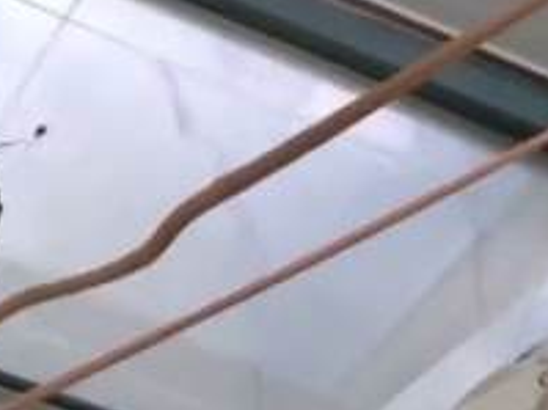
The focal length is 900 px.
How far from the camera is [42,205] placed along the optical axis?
3.428ft

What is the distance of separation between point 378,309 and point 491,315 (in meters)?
0.142

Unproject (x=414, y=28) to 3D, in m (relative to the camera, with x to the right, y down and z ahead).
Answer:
(0.178, -0.226, 1.142)

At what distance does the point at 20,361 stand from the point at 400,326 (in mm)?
445

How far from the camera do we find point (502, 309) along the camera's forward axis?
3.610 feet

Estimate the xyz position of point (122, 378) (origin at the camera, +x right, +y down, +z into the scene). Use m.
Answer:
(-0.174, 0.198, 1.014)

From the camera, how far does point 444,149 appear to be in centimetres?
116.2

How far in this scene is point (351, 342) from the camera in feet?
3.471

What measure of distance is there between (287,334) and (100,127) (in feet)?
1.106

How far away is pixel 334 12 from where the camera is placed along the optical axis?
1134 mm

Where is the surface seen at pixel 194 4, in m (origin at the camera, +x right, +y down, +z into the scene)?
(-0.104, -0.258, 1.143)

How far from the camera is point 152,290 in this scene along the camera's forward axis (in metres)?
1.037

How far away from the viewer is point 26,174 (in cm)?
105.2

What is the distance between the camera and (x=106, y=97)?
109.5 centimetres

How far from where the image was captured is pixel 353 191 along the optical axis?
3.640ft
